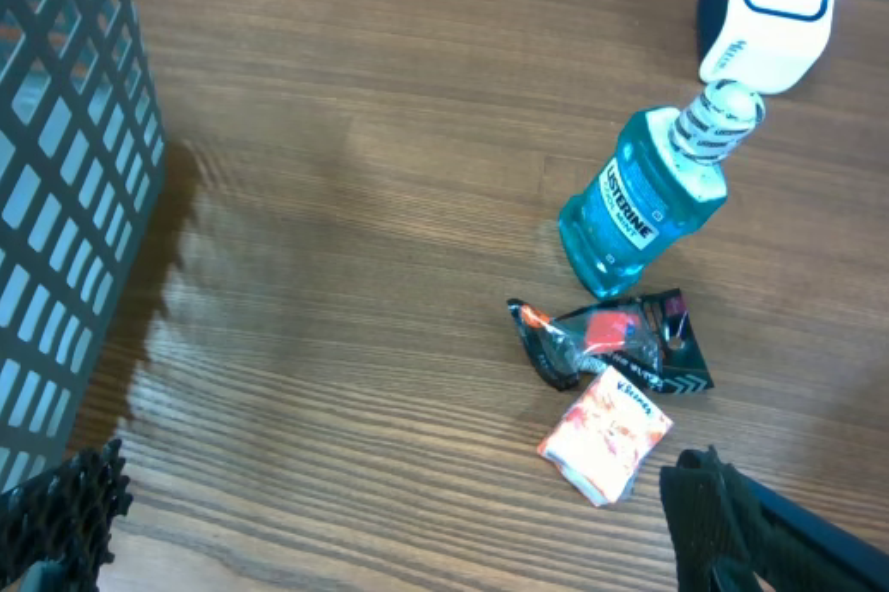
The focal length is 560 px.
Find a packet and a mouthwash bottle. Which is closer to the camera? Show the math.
Packet: pixel (615, 426), depth ≈ 34.8 cm
Mouthwash bottle: pixel (656, 191), depth ≈ 31.6 cm
Depths: 31.6 < 34.8
Closer to the camera: mouthwash bottle
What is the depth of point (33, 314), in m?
0.258
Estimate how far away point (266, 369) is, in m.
0.377
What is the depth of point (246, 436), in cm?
35.9
